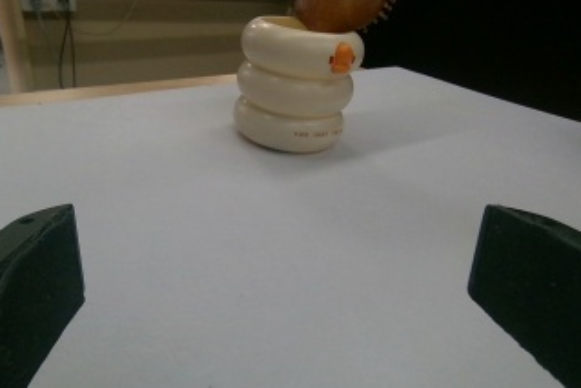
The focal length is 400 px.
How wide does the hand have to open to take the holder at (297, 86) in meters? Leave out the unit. 0.098
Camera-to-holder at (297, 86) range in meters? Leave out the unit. 0.316
